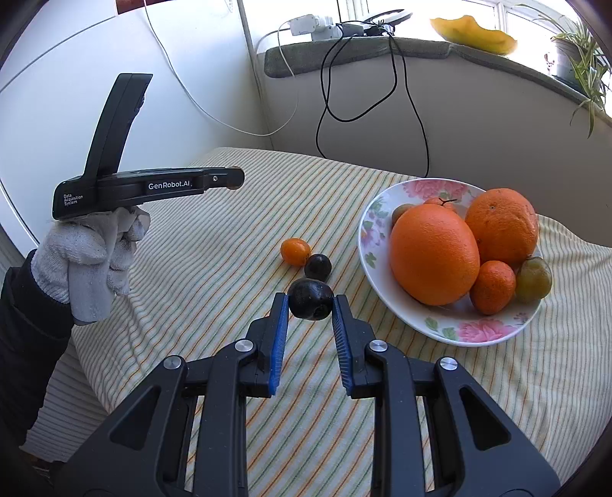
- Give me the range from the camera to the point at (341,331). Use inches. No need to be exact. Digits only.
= 3
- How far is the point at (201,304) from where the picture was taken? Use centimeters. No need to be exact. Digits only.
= 19
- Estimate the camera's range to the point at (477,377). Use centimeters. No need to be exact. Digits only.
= 11
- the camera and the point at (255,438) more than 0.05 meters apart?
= Yes.
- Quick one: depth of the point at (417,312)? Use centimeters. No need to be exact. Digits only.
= 14
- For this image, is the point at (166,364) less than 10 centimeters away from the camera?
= Yes.
